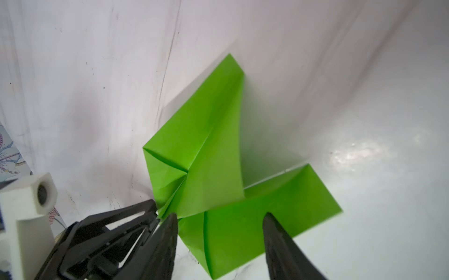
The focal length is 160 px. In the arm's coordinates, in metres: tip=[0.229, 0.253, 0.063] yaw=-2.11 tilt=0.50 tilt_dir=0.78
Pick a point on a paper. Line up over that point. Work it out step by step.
Paper: pixel (192, 151)
Spot straight below the gripper: (244, 176)
Gap right in the picture ≈ -0.045 m
Gap up in the picture ≈ 0.017 m
Picture right, in the arm's axes = (cos(yaw), sin(yaw)) = (cos(-2.11), sin(-2.11)) = (-0.513, -0.858)
Picture up, in the arm's axes = (-sin(yaw), cos(yaw)) = (0.858, -0.513)
Move = gap right × picture right + gap up × picture up = -0.045 × (-0.513, -0.858) + 0.017 × (0.858, -0.513) = (0.038, 0.030) m
New position = tip + move = (0.229, 0.253) + (0.038, 0.030) = (0.267, 0.283) m
Length of the move = √(0.038² + 0.030²) = 0.048 m
Already lined up (within 0.02 m)? 0.048 ≥ 0.02, so no
